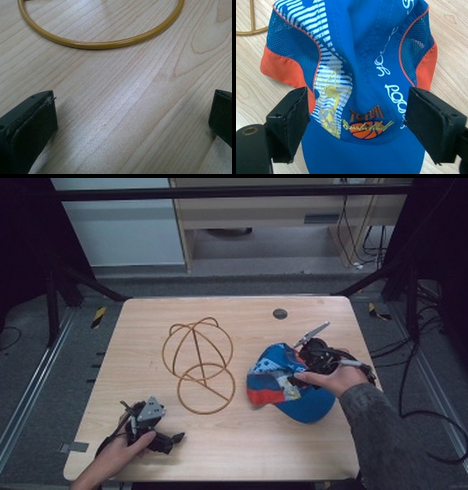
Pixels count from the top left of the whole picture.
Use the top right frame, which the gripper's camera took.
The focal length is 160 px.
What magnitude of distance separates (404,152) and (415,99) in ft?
0.416

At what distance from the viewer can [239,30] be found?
0.704ft

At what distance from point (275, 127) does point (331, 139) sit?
136 mm

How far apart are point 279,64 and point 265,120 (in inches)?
3.01

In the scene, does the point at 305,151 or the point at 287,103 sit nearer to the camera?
the point at 287,103

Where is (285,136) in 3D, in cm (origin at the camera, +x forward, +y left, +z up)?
(6.6, 2.8, -2.1)

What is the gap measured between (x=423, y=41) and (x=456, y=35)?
10.9 centimetres

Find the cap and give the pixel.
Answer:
(361, 65)

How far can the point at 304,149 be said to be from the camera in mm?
188

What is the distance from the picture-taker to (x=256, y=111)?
19.6 centimetres

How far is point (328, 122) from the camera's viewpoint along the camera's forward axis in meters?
0.158

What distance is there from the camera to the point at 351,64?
10.7 centimetres

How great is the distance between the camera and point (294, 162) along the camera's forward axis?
18.7cm

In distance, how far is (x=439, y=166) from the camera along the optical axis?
195 millimetres

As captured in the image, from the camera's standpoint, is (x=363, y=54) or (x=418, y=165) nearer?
(x=363, y=54)

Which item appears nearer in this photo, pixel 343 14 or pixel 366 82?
pixel 343 14

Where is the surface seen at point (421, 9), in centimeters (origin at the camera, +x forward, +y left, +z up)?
(12.9, -5.6, 6.2)

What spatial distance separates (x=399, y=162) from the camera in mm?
190
